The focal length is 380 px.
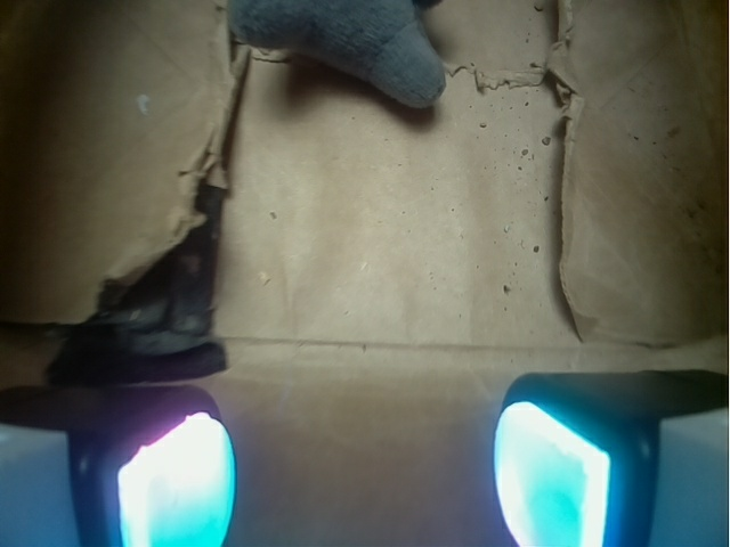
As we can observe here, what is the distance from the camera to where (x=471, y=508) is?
3.47 inches

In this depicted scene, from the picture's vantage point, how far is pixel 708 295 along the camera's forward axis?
0.324ft

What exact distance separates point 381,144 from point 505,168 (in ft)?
0.122

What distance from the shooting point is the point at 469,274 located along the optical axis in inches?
4.03

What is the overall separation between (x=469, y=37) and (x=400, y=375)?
109 millimetres

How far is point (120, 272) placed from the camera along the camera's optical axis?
102 mm

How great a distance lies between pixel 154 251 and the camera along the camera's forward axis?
102 millimetres

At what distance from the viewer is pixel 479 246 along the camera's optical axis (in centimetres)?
10.4

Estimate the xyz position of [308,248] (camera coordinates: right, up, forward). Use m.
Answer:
(-0.011, 0.008, 0.105)

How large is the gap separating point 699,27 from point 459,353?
14.6cm

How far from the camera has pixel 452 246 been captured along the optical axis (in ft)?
0.341

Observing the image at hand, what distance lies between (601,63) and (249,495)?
163mm

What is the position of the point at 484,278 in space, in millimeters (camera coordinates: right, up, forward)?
(37, 0, 102)

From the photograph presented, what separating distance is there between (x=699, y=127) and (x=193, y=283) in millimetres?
164

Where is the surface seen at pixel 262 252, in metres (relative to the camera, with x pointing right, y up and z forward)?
(-0.024, 0.007, 0.106)

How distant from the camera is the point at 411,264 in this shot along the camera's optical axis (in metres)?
0.103

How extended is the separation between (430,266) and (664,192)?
0.075m

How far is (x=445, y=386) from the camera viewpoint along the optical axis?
0.095 m
